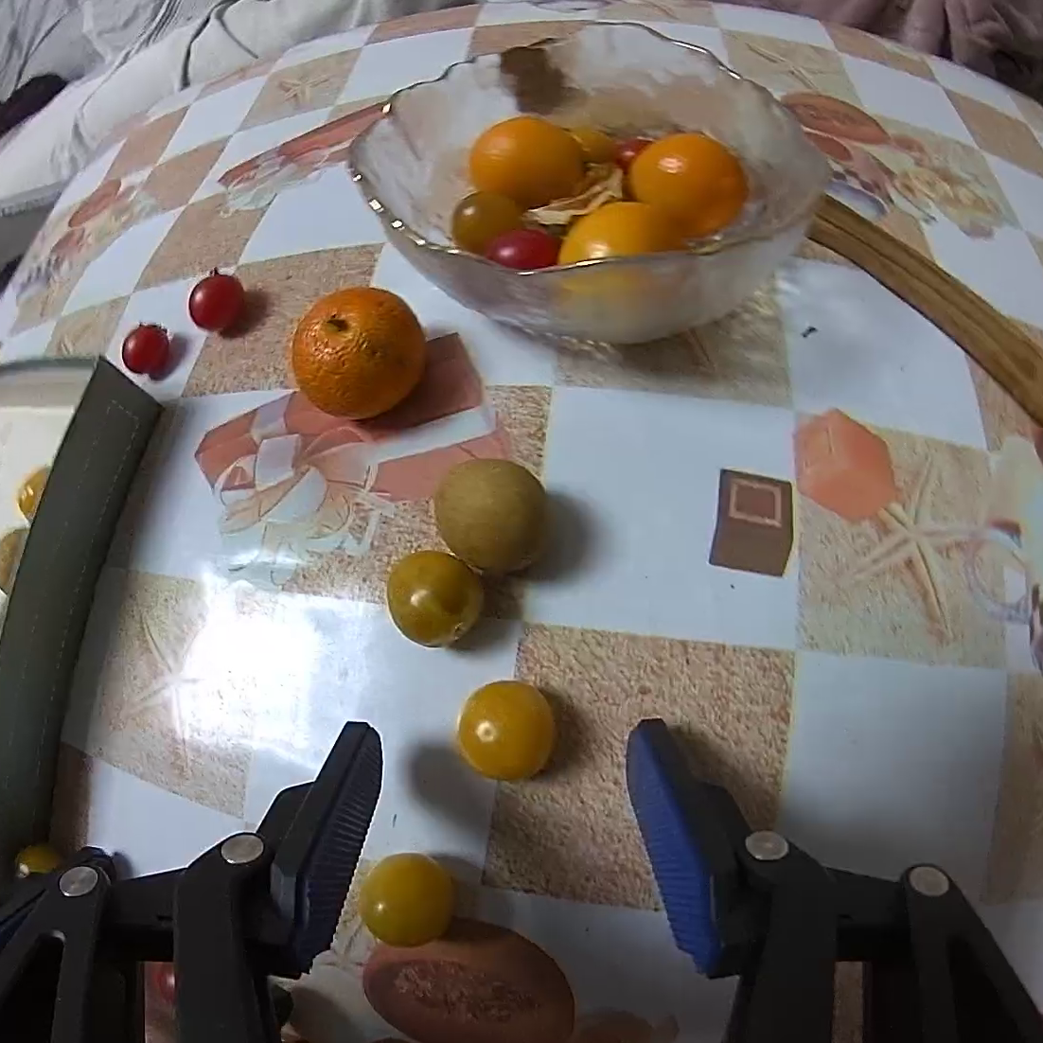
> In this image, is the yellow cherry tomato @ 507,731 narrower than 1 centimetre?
No
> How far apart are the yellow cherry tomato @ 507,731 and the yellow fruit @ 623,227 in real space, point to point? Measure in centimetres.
11.9
